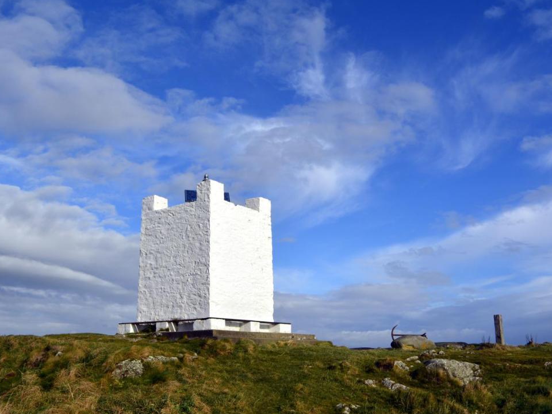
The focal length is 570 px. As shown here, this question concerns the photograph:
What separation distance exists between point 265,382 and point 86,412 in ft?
20.4

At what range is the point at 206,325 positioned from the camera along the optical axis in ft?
87.8

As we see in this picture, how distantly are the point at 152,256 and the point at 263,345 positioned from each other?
855 centimetres

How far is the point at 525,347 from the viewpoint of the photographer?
2854 cm

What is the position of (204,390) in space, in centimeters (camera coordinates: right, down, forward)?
(-217, 557, 1755)

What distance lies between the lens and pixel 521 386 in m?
18.4

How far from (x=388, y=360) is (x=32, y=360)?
1280cm

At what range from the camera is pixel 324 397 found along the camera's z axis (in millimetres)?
17814

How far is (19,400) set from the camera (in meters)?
16.3

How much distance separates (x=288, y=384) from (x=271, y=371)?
1.75 metres

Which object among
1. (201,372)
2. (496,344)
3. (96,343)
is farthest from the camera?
(496,344)

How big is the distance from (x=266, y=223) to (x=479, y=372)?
14.7 metres

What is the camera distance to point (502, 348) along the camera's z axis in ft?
86.3

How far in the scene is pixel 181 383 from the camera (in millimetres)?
18008

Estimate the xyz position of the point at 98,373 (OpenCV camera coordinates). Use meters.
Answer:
(-5.84, 5.48, 19.06)

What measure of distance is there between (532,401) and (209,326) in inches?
566

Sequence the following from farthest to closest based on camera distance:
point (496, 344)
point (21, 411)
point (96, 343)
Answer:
1. point (496, 344)
2. point (96, 343)
3. point (21, 411)

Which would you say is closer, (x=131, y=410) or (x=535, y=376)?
(x=131, y=410)

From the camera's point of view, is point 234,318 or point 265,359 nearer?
point 265,359

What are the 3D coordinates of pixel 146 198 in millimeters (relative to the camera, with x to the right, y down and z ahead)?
(-6984, -441, 31175)

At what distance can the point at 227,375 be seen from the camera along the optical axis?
780 inches

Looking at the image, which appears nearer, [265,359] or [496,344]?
[265,359]

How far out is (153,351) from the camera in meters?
21.4
